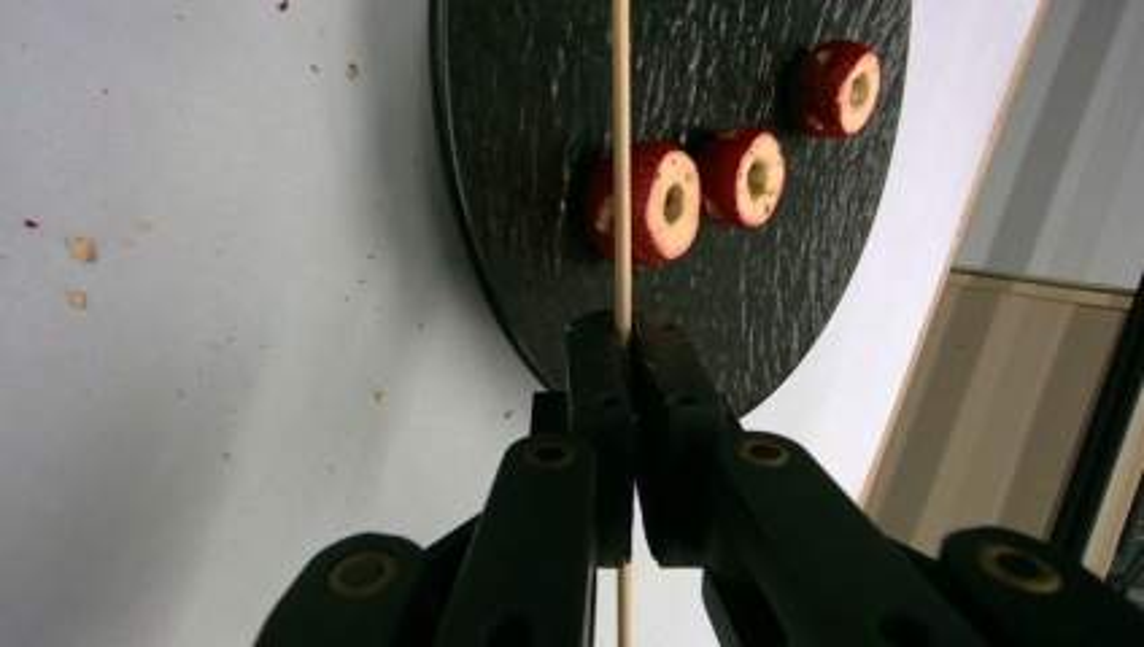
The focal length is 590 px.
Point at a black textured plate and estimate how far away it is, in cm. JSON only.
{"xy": [751, 289], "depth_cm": 20.7}
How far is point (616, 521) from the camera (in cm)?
7.8
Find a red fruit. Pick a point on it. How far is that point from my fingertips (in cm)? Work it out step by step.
Where the fingertips would meet: at (617, 357), depth ≈ 11.2 cm
Red fruit: at (740, 157), depth ≈ 16.3 cm
Forward = object depth - fingertip depth = 16.3 - 11.2 = 5.1 cm
Right of the fingertips ≈ 3.8 cm
Down from the fingertips ≈ -5.3 cm
Straight-line distance = √(forward² + right² + down²) = √(5.1² + 3.8² + (-5.3)²) = 8.3 cm
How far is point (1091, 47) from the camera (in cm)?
123.5
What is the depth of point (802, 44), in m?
0.20
